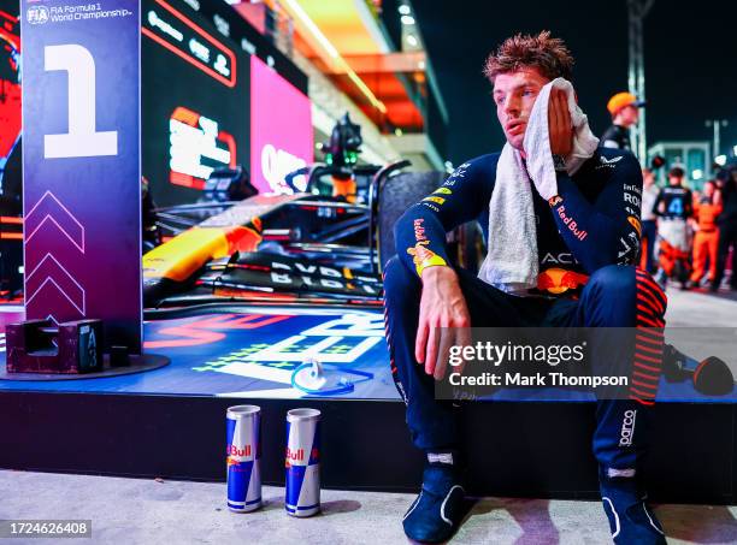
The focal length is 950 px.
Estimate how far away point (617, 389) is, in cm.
150.8
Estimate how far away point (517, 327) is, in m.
1.650
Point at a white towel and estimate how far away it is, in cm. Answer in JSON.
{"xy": [517, 194], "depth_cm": 170.2}
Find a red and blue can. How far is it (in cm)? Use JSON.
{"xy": [243, 457], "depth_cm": 160.2}
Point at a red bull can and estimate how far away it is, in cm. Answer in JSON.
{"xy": [302, 462], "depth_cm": 159.0}
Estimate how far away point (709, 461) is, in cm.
167.4
